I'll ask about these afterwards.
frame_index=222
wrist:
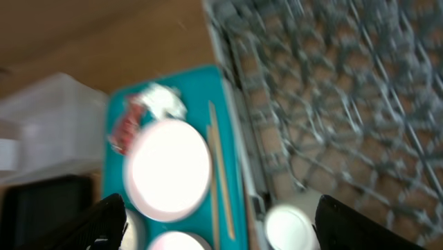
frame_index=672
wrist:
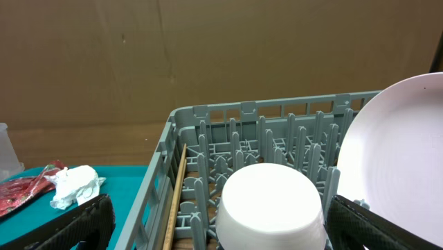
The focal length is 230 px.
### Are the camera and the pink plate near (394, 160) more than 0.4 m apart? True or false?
False

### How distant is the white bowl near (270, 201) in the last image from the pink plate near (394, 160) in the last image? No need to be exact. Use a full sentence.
The distance from the pink plate near (394, 160) in the last image to the white bowl near (270, 201) in the last image is 0.14 m.

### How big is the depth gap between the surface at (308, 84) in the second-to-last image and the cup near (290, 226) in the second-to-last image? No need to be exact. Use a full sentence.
Seen from the camera, the surface at (308, 84) in the second-to-last image lies further off than the cup near (290, 226) in the second-to-last image by about 0.12 m.

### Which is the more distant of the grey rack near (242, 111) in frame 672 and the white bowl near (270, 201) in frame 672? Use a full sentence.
Depth comparison of the grey rack near (242, 111) in frame 672 and the white bowl near (270, 201) in frame 672: the farther is the grey rack.

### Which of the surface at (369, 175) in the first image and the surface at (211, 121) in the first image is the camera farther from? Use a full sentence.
Of the surface at (369, 175) in the first image and the surface at (211, 121) in the first image, the one sitting further away is the surface at (211, 121) in the first image.

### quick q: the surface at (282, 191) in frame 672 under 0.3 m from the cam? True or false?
True

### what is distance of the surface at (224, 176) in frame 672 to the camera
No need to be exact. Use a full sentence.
The scene depth at the surface at (224, 176) in frame 672 is 0.35 m.

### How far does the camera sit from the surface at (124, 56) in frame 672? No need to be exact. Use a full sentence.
Judging by eye, the surface at (124, 56) in frame 672 is 0.57 m from the camera.

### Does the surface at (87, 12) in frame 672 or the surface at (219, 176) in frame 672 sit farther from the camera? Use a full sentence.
Of the two, the surface at (87, 12) in frame 672 and the surface at (219, 176) in frame 672, the farther is the surface at (87, 12) in frame 672.

